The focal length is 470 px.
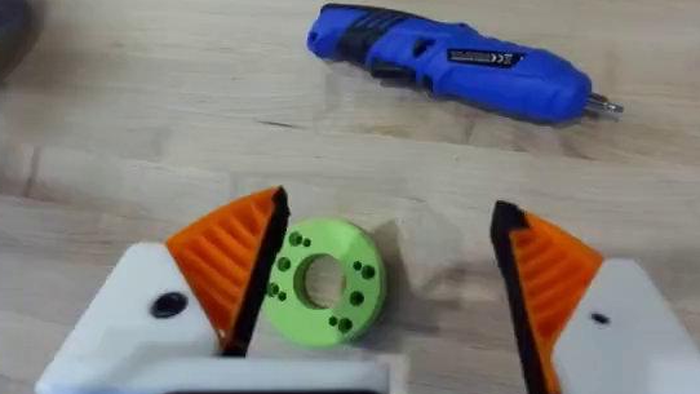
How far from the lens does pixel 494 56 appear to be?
0.30 meters

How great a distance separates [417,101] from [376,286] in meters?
0.14

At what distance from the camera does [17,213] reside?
418mm

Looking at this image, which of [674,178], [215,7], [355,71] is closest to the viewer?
[674,178]

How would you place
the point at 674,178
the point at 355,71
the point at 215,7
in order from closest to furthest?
the point at 674,178, the point at 355,71, the point at 215,7

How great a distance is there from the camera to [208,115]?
39.4 cm

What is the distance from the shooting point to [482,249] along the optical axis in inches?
12.71

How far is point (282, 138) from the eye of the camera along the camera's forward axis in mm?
374

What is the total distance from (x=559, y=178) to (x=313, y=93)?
0.20 meters

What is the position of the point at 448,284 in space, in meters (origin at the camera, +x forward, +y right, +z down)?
(0.324, 0.068, 0.061)

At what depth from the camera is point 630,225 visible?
0.30m

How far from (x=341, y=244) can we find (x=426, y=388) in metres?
0.11

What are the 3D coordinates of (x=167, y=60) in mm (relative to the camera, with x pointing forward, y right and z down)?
(414, -157, -118)

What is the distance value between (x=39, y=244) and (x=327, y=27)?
0.29 meters

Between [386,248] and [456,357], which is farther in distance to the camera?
[386,248]

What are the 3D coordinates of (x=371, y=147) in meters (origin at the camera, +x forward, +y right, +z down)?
(0.356, 0.016, -0.037)

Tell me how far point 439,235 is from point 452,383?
98mm

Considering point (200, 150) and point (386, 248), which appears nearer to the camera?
point (386, 248)

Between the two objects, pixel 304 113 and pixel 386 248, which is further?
pixel 304 113

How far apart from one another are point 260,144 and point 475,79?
173mm

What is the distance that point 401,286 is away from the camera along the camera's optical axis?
0.33 meters

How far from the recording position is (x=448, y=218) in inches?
13.08

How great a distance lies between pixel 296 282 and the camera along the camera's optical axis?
33.3cm
